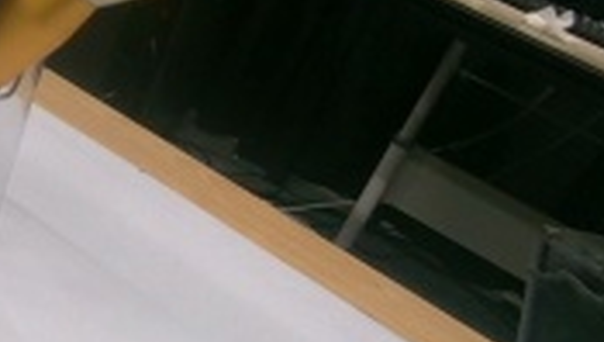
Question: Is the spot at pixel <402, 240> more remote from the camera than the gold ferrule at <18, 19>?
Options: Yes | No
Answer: Yes

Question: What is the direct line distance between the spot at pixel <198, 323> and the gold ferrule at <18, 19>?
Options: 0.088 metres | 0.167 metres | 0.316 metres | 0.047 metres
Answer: 0.167 metres

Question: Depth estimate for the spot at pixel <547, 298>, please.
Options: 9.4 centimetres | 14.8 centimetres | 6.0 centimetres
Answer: 9.4 centimetres

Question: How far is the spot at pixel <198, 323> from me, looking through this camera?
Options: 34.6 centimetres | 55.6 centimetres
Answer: 34.6 centimetres

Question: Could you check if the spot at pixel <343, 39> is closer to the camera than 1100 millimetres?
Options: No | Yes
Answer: No

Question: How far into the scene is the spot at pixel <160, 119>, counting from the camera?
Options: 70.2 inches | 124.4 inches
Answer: 70.2 inches

